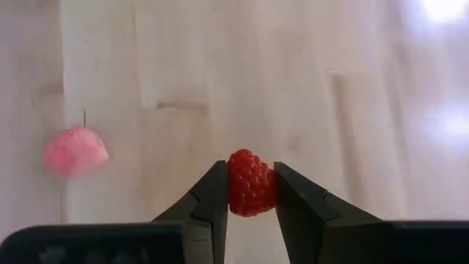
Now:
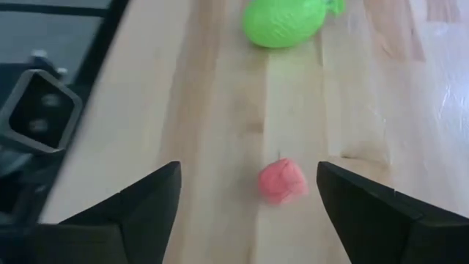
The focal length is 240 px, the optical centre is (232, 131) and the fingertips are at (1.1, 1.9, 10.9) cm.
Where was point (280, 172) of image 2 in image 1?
[64, 144]
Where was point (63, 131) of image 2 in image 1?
out of view
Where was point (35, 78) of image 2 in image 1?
out of view
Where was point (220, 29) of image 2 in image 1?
out of view
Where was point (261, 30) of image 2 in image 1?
out of view
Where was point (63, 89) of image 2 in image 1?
out of view
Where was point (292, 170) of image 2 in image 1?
[78, 139]
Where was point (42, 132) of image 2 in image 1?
out of view
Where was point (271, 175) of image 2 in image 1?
[56, 149]
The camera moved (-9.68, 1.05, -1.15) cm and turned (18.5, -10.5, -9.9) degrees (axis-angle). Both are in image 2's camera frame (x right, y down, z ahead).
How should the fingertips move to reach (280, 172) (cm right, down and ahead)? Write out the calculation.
Same point in image 1: (64, 144)
Lens distortion: small
Without the rotation = (64, 144) rotated by (-18.5, 10.5, 9.9) degrees = (110, 195)
Shift in x = 110 - 280 = -170 px
Pixels from centre = 110 - 232 = -122 px
Depth = (focal length · move right - pixels from centre · move ahead) / shift = (240 · (-9.68) - (-122) · (-1.15)) / (-170) = (-2323.2 - 140.3) / (-170) = -2463.5 / (-170) = 14.5 cm
Right of the camera = (x - centre x) · depth / focal length = (280 - 232) · 14.5 / 240 = 2.9 cm
Down from the camera = (y - centre y) · depth / focal length = (172 - 131) · 14.5 / 240 = 2.5 cm
Offset = (right, down, depth) - fingertips = (2.9, 2.5, 14.5) - (1.1, 1.9, 10.9) = (1.8, 0.6, 3.6) cm
Would the fingertips close on that exact spot? no
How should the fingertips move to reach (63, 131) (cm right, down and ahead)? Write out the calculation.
Same point in image 1: out of view, so can't triangulate
Depth ≈ 16.4 cm
Right of the camera ≈ -11.7 cm
Down from the camera ≈ 0.0 cm
Offset = (right, down, depth) - fingertips = (-11.7, 0.0, 16.4) - (1.1, 1.9, 10.9) = (-12.8, -1.9, 5.5) cm
Would the fingertips close on that exact spot? no
